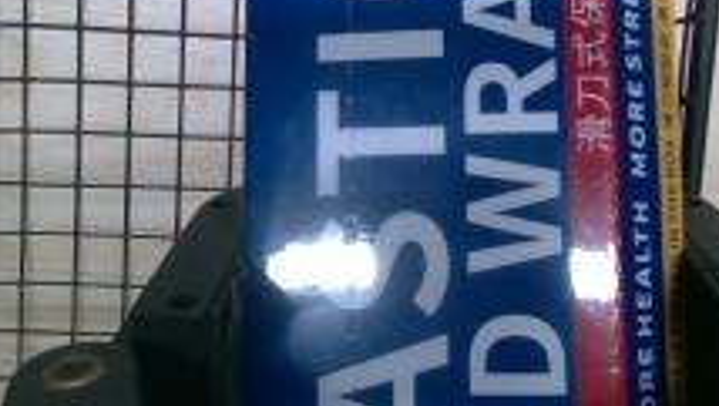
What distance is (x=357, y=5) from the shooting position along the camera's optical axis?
72 mm

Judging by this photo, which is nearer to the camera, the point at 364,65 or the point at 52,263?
the point at 364,65

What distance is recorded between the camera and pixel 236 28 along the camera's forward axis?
0.184 m

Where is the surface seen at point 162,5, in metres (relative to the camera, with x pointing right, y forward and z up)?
(-0.049, 0.182, 0.049)

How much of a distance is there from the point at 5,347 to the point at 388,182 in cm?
15.7

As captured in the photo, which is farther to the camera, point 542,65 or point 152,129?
point 152,129

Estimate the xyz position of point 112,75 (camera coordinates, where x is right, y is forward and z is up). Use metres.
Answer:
(-0.062, 0.184, 0.032)

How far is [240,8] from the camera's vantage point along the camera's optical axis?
0.603 ft

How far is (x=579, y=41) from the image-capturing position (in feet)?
0.230

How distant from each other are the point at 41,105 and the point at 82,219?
0.099 feet

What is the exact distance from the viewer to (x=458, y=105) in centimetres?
7.1

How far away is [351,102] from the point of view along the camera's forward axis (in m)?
0.072

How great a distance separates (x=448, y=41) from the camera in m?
0.071

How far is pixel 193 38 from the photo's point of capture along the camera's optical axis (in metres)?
0.184

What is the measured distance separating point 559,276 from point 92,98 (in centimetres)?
14.7

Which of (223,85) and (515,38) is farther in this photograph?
(223,85)

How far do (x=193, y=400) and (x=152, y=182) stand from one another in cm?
12.5
